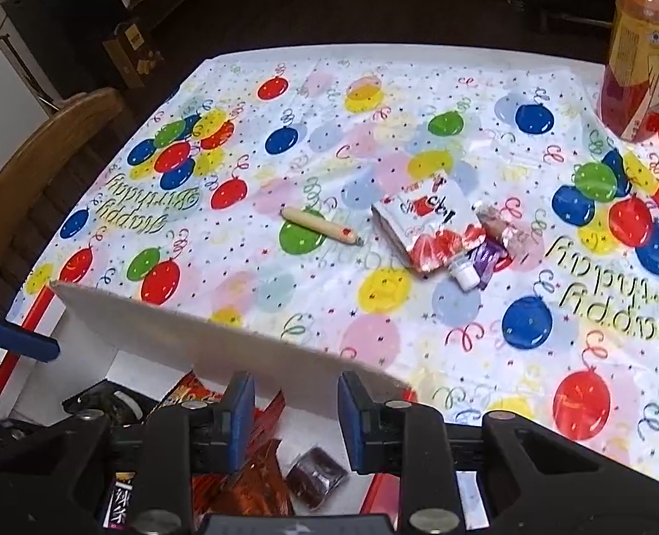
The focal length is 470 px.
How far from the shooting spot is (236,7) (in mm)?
2469

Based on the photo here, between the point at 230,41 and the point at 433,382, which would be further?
the point at 230,41

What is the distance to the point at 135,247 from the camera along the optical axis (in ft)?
1.536

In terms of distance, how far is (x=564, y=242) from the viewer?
1.180 ft

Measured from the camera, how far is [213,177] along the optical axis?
1.646 feet

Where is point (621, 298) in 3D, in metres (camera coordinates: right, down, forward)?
(0.231, 0.024, 0.322)

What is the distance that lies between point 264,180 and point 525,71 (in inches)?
13.08

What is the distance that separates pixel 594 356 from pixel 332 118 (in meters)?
0.365

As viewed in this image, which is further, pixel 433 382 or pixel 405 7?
pixel 405 7

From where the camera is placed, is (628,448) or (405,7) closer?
(628,448)

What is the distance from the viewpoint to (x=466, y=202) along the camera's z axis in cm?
37.6

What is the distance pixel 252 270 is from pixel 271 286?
1.07 inches

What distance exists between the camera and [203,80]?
63.4 centimetres

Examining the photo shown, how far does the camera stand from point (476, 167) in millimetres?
428

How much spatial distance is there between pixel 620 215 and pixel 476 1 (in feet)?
6.748

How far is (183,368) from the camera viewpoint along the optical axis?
36.1 centimetres

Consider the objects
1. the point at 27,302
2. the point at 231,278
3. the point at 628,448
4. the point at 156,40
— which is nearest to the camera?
the point at 628,448

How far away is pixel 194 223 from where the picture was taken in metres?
0.468

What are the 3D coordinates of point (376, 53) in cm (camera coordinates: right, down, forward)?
(6.4, -27.9, 57.4)

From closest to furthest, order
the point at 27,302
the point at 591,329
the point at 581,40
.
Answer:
the point at 591,329 < the point at 27,302 < the point at 581,40

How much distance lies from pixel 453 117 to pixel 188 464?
0.471 metres

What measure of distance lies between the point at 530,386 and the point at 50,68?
261.4 cm

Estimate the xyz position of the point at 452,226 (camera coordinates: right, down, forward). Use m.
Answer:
(0.098, -0.032, 0.369)
